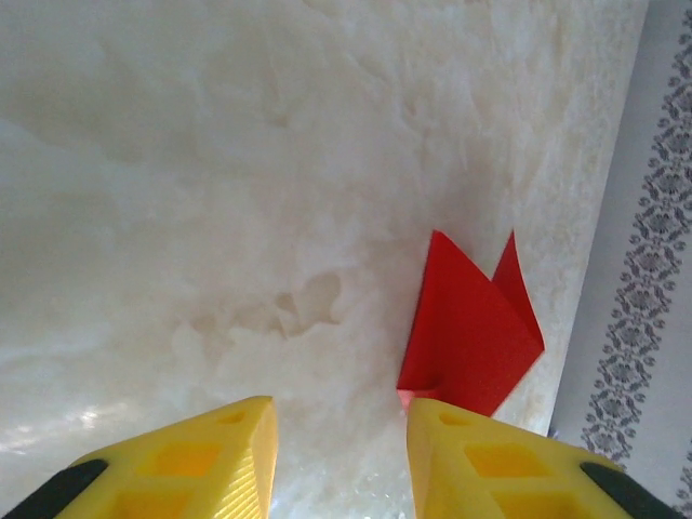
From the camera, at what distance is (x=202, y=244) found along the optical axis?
0.14m

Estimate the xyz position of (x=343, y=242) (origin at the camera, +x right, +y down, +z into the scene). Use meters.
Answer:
(0.002, -0.009, 0.193)

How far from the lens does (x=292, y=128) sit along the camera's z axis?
0.16 m

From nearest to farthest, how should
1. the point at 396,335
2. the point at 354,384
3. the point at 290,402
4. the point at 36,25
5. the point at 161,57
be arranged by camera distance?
1. the point at 36,25
2. the point at 161,57
3. the point at 290,402
4. the point at 354,384
5. the point at 396,335

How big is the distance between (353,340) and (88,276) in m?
0.13

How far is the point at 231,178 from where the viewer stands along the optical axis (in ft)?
0.47

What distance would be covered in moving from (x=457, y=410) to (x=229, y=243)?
96 mm

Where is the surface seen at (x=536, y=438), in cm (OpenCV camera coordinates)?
(3.3, 3.0, 7.1)

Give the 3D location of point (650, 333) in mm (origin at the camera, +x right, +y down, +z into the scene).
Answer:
(476, 107, 642)

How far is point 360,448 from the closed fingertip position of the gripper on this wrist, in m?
0.17

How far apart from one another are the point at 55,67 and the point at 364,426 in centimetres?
21.4

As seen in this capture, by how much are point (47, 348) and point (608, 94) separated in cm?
61.5

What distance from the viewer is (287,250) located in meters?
0.17

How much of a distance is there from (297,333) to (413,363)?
4.14 inches

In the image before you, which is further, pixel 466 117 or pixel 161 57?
pixel 466 117

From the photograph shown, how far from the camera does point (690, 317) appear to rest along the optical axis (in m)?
0.61

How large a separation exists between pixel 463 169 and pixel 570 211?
29.2cm

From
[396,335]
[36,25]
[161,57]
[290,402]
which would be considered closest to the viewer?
[36,25]

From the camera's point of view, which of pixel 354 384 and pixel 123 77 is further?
pixel 354 384

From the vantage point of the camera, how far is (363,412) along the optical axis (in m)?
0.24

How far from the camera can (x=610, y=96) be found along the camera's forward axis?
52.4cm

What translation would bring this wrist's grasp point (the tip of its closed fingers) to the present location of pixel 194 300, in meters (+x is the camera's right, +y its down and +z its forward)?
(-0.049, -0.022, 0.047)

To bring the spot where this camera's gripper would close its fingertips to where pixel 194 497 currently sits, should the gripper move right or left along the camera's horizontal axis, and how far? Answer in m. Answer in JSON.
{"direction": "left", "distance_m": 0.020}

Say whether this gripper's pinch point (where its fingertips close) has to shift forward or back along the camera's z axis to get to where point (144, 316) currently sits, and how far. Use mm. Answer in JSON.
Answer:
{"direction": "forward", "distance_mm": 35}

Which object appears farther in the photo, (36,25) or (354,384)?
(354,384)

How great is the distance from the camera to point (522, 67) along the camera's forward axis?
11.96 inches

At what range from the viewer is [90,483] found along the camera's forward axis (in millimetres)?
58
